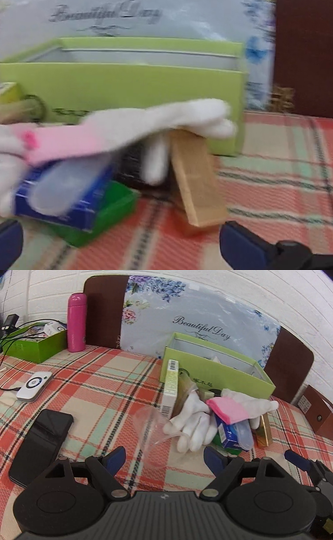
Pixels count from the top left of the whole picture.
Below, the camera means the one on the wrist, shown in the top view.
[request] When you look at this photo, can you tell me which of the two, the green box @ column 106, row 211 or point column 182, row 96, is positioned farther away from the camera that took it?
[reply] point column 182, row 96
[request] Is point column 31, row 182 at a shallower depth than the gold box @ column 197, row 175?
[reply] yes
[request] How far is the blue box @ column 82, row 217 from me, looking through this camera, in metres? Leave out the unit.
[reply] 0.200
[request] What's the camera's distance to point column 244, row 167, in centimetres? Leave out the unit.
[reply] 32.4
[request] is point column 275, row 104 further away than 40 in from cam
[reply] no
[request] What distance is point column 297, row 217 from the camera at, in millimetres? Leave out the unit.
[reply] 258
